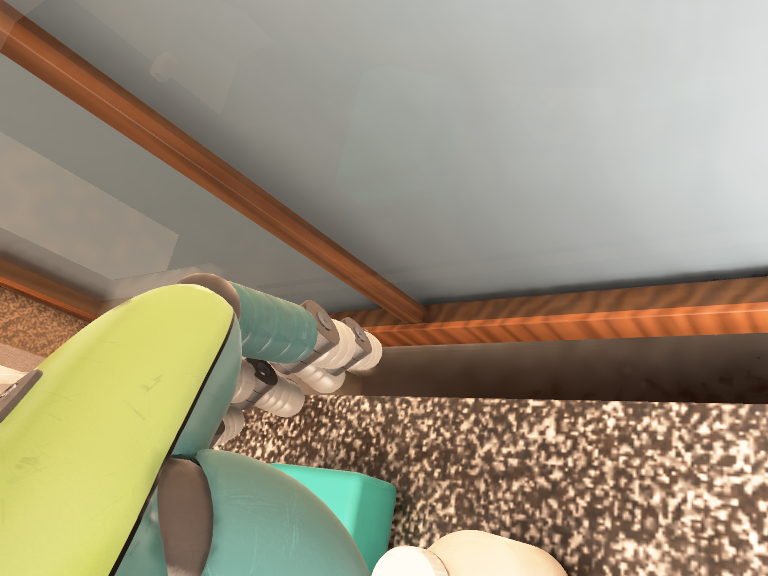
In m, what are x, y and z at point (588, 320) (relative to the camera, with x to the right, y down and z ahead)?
(0.188, 0.030, 0.578)

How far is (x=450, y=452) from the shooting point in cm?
60.4

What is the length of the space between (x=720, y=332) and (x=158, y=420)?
55.9 centimetres

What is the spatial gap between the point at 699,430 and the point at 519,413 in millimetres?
151

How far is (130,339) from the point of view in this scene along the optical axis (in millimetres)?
108

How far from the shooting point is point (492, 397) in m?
1.086

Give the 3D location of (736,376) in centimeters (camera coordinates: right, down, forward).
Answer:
(43.3, 10.9, 77.1)

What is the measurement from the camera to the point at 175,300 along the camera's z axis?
124mm

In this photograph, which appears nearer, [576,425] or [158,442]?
[158,442]

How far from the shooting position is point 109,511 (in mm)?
80

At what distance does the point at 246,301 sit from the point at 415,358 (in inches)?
32.15

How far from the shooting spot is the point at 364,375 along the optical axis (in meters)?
1.108

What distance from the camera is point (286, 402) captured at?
0.223 meters

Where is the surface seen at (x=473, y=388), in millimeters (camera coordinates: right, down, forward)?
(150, 169, 1054)

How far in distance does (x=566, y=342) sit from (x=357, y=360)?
61.3cm

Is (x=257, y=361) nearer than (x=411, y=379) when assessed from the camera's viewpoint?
Yes

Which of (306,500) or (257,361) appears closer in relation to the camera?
(306,500)

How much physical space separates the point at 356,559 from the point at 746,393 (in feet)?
2.838

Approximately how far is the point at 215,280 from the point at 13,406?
2.10 inches

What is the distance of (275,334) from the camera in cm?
15.8

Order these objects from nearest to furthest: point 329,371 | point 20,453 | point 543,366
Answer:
point 20,453 < point 329,371 < point 543,366

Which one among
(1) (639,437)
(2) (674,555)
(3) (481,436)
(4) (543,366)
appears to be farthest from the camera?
(4) (543,366)

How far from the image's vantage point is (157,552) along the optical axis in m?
0.083
